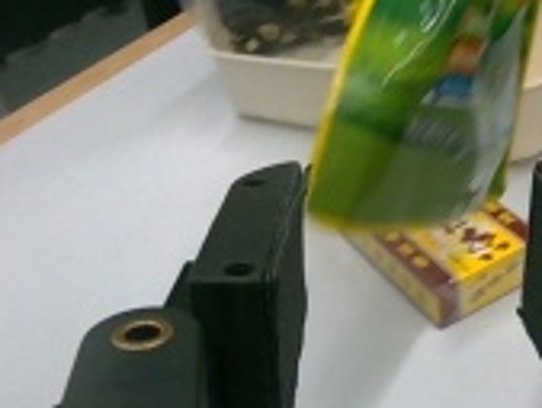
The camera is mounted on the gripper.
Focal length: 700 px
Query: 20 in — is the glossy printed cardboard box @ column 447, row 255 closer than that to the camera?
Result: Yes.
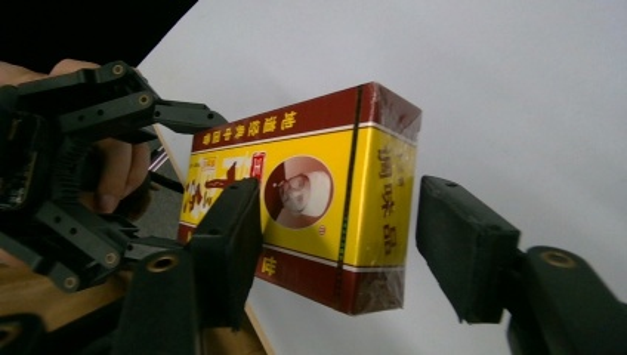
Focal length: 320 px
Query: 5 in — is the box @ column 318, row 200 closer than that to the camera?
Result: Yes.
